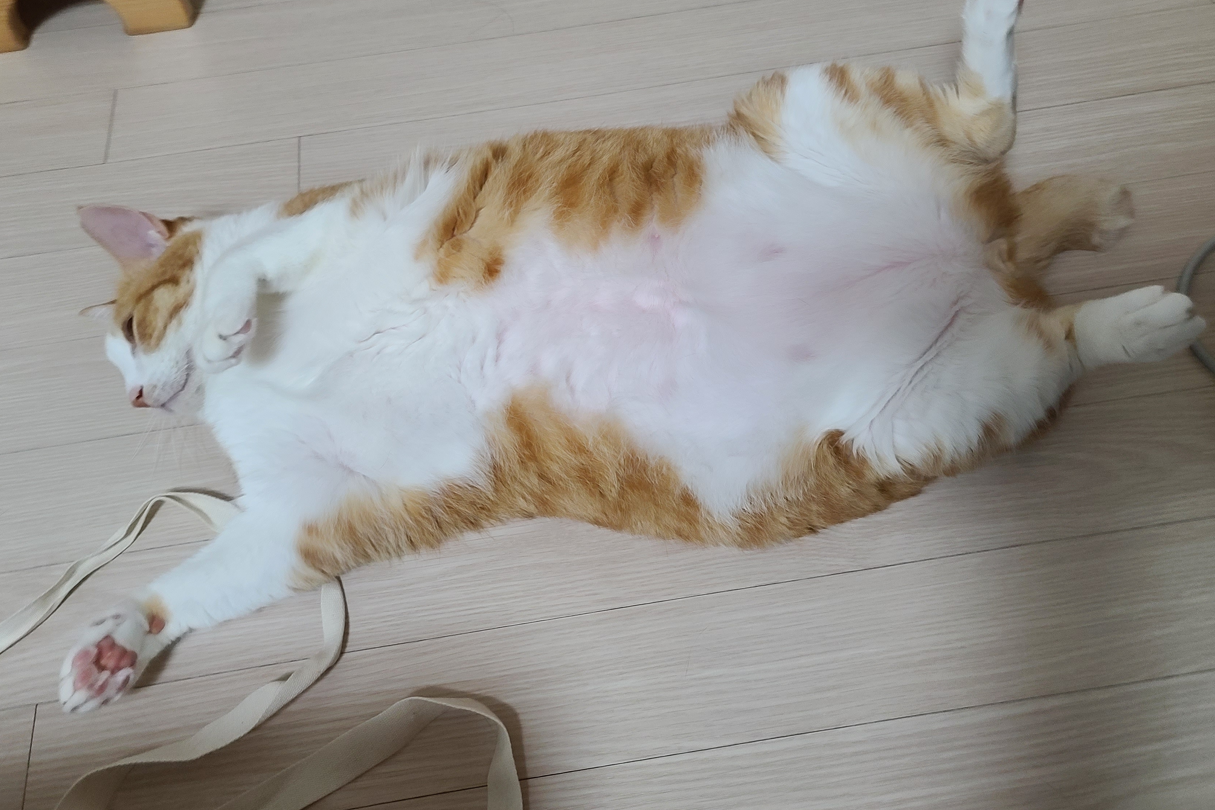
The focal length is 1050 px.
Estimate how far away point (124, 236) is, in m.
0.643
